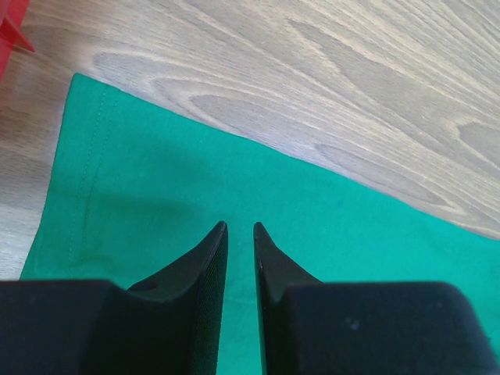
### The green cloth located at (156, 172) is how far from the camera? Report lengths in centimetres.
The distance from the camera to the green cloth located at (156, 172) is 18.4 centimetres.

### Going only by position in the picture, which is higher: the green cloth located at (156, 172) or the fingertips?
The green cloth located at (156, 172) is higher in the picture.

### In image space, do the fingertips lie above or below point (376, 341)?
The fingertips appear above point (376, 341) in the photo.

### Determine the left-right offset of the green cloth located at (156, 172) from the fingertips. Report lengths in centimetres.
Centering the tool tip on the green cloth located at (156, 172) calls for a sideways translation of 5.1 centimetres left.

